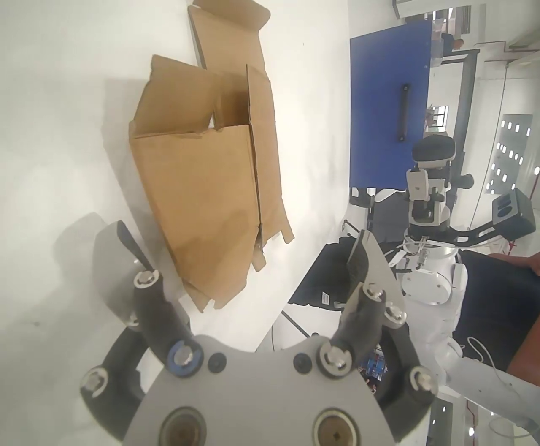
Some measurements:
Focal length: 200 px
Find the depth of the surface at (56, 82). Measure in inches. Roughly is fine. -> About 3 inches.
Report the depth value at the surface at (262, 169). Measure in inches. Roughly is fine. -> About 6 inches.
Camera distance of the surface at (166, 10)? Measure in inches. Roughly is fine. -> About 4 inches.
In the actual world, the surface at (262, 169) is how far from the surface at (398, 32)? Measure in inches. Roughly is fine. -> About 23 inches.
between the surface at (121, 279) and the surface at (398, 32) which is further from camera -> The surface at (398, 32).
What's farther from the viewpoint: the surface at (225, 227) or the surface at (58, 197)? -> The surface at (225, 227).
